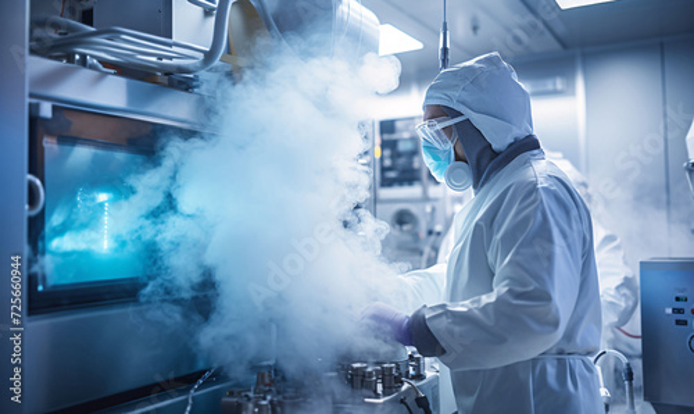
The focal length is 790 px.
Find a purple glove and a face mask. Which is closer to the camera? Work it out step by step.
Purple glove: at (389, 321), depth ≈ 194.5 cm
Face mask: at (442, 150), depth ≈ 227.2 cm
Compare the depths: 194.5 < 227.2
Closer: purple glove
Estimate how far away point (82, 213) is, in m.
1.72
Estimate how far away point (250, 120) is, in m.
2.00
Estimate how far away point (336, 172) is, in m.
2.07
